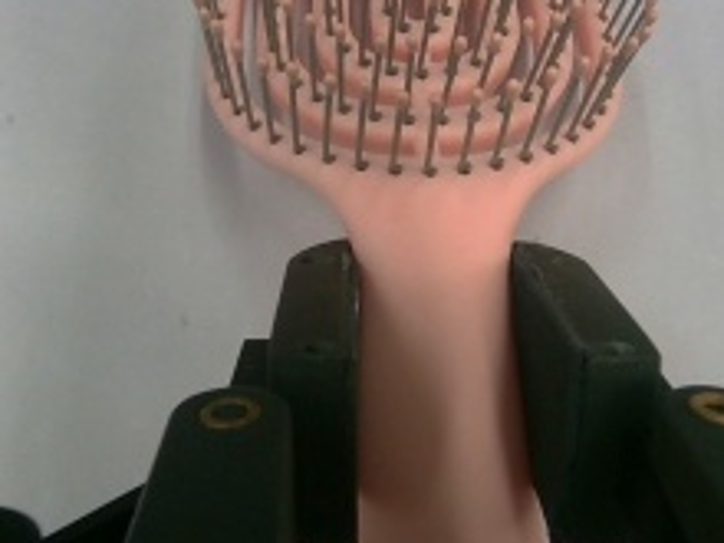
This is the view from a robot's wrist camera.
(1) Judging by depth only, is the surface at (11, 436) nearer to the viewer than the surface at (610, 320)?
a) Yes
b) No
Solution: b)
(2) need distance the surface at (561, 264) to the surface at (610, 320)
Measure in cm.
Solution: 1.7 centimeters
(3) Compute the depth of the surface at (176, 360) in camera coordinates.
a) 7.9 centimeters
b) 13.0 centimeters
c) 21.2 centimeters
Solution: b)
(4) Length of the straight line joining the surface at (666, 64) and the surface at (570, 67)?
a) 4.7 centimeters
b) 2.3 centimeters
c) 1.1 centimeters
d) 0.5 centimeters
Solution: a)
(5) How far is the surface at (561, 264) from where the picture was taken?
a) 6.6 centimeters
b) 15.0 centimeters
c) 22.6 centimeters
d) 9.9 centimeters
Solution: d)
